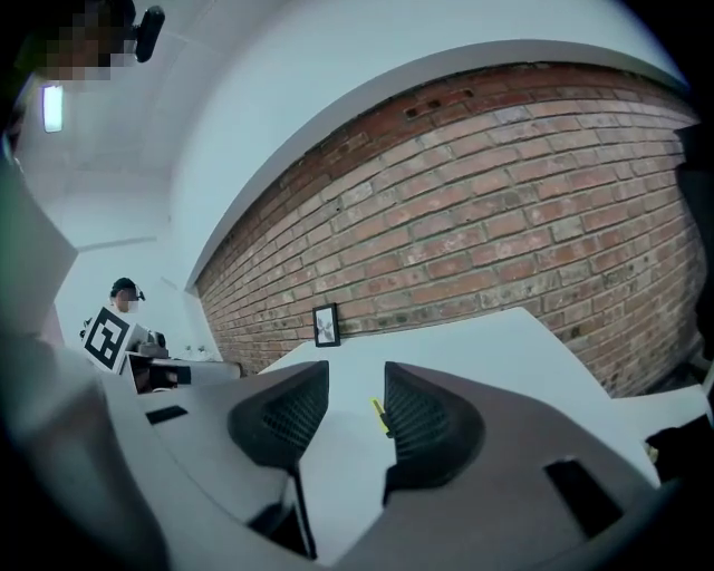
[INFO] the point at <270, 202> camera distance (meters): 0.666
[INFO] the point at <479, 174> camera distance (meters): 0.332
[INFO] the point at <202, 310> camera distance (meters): 1.441
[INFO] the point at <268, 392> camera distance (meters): 0.056
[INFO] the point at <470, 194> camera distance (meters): 0.355
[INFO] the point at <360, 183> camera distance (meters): 0.477
